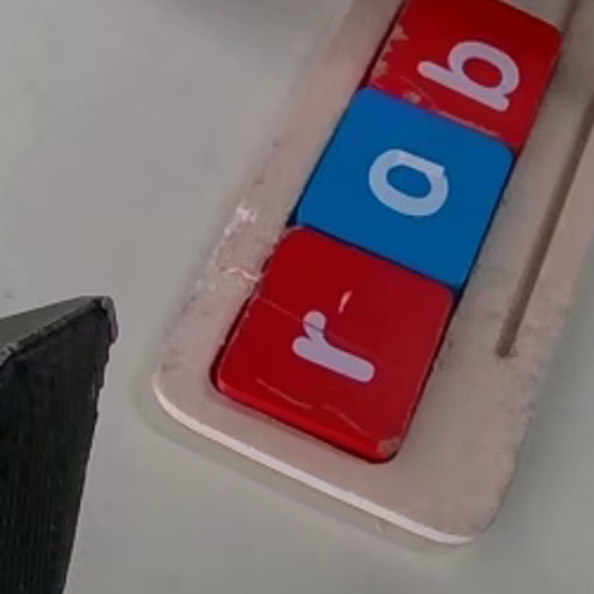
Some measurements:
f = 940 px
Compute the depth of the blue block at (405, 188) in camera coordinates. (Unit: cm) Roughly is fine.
17 centimeters

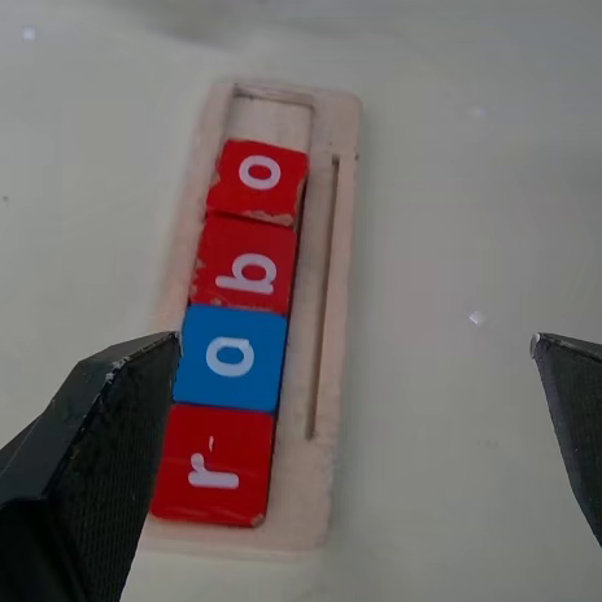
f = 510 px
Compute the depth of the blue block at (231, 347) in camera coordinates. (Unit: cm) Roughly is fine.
16 centimeters

